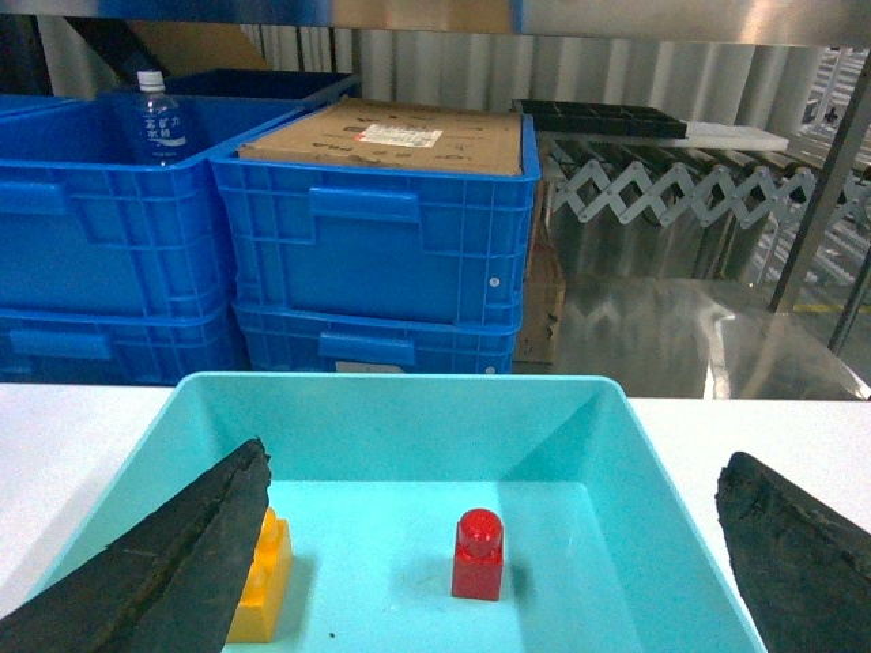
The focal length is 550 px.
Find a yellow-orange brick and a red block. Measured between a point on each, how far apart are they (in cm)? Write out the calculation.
Yellow-orange brick: at (261, 587), depth: about 30.9 cm
Red block: at (477, 555), depth: about 33.7 cm
Gap in the image plane: about 12.4 cm
Depth gap = 33.7 - 30.9 = 2.8 cm
Straight-line distance = sqrt(gap in the image plane^2 + depth gap^2) = sqrt(12.4^2 + 2.8^2) = 12.7 cm
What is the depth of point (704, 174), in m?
1.392
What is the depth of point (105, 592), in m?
0.065
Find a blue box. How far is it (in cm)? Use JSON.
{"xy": [396, 410], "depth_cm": 40.9}
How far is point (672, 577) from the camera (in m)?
0.298
